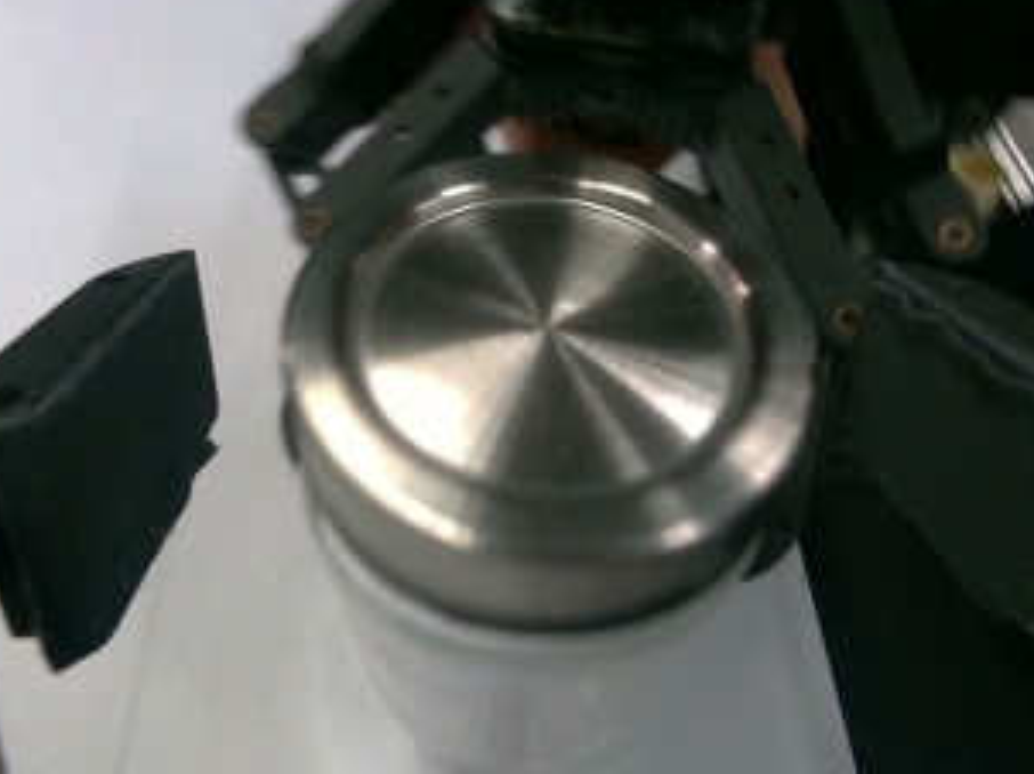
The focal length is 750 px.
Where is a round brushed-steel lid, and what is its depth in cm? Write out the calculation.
Pixel: (549, 344)
Edges: (292, 392), (813, 392)
Span in the image = 813 - 292 = 521 px
True span ~ 6.6 cm
Distance from the camera = focal length * true span / span in the image = 750 * 6.6 / 521 = 9.5 cm
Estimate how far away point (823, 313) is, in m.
0.120
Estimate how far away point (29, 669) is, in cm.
21.1
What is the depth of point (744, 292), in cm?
10.6
